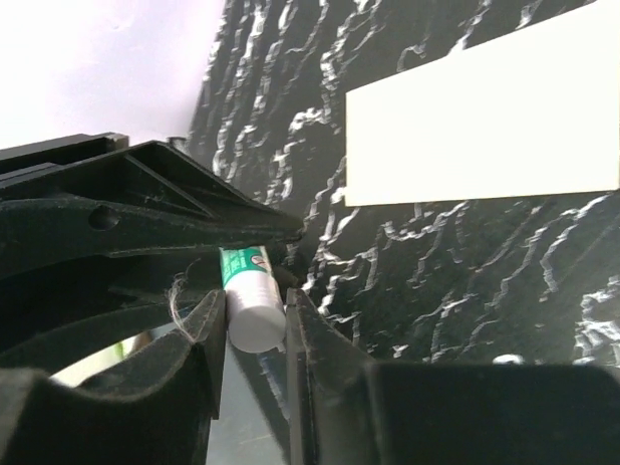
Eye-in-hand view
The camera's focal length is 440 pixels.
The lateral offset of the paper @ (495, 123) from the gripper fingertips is 16.2 centimeters to the right.
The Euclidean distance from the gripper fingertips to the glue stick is 0.8 centimeters.
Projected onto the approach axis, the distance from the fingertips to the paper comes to 17.7 centimeters.
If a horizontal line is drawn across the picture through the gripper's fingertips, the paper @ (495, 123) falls above it.
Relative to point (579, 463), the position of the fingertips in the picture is higher.
